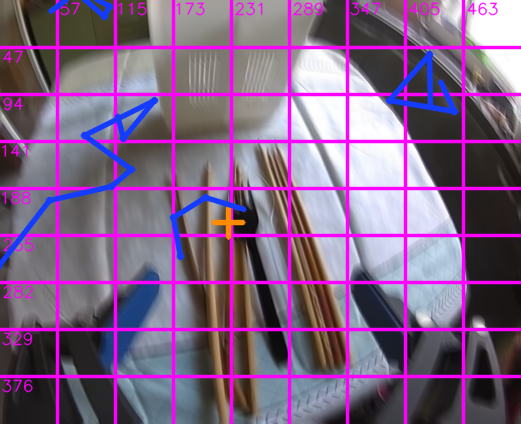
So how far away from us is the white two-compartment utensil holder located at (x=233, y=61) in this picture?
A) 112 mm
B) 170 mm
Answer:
B)
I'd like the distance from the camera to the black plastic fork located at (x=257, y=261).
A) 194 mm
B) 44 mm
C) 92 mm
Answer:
A)
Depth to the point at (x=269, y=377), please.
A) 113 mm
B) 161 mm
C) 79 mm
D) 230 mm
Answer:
B)
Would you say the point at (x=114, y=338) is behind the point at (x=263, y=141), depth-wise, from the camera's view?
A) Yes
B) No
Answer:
B)
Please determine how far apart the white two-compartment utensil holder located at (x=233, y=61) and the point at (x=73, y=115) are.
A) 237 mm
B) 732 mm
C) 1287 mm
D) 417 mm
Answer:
A)
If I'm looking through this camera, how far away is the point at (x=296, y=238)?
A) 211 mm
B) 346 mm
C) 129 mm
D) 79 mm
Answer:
A)
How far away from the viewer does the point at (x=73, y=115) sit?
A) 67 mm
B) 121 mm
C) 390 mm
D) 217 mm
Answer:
D)
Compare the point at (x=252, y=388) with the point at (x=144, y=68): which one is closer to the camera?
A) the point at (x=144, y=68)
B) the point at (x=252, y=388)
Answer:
B)
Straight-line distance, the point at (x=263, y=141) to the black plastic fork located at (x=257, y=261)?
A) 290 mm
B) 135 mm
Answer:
B)
